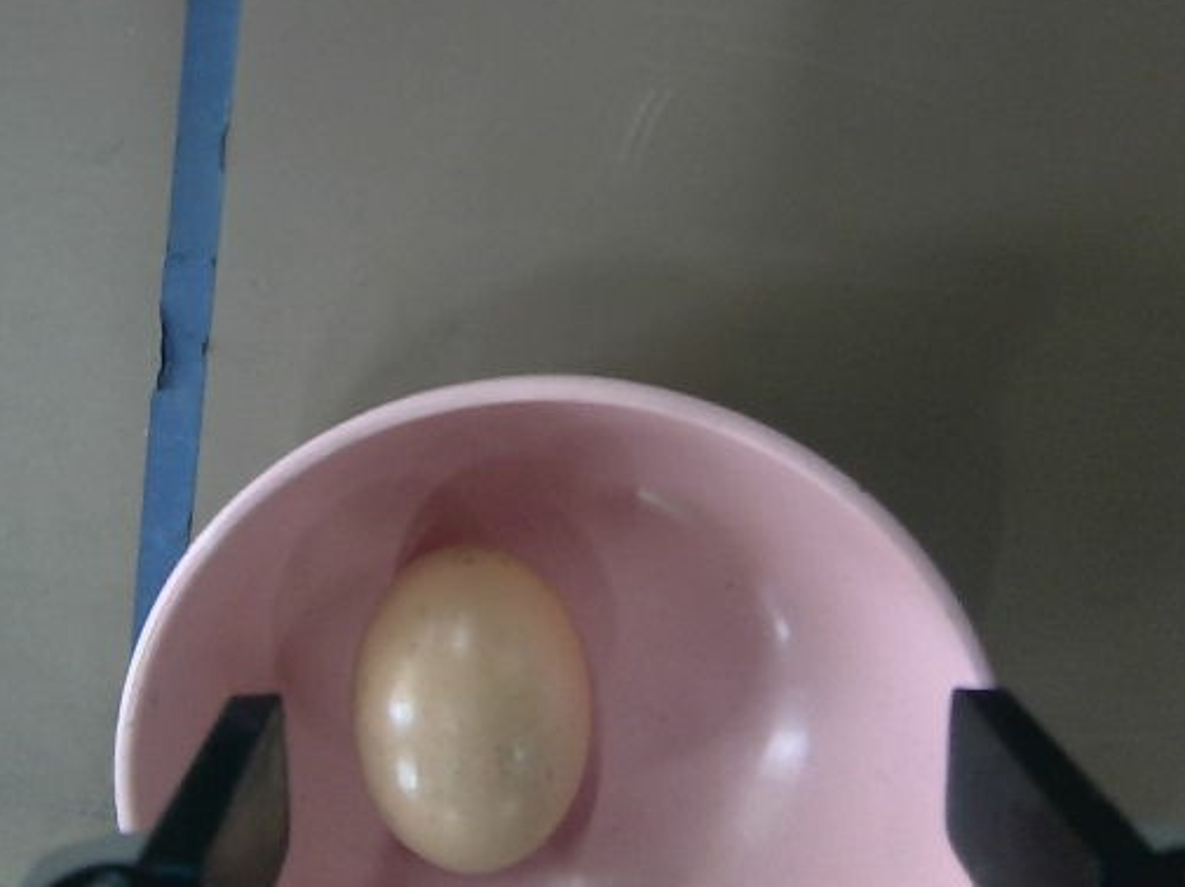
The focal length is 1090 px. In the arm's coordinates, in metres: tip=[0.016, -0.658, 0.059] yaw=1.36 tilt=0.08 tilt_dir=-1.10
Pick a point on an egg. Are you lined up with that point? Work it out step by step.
Egg: pixel (475, 686)
Where the gripper would land: (605, 586)
Offset right in the picture ≈ -0.023 m
Offset up in the picture ≈ -0.008 m
Picture right, in the arm's axes = (cos(yaw), sin(yaw)) = (cos(1.36), sin(1.36)) = (0.209, 0.978)
Picture up, in the arm's axes = (-sin(yaw), cos(yaw)) = (-0.978, 0.209)
Move = offset right × picture right + offset up × picture up = -0.023 × (0.209, 0.978) + (-0.008) × (-0.978, 0.209) = (0.003, -0.024) m
Goal = tip + move = (0.016, -0.658) + (0.003, -0.024) = (0.019, -0.682) m
Distance to move = √(0.003² + (-0.024)²) = 0.024 m
Lined up (within 0.02 m)? 0.024 ≥ 0.02, so no
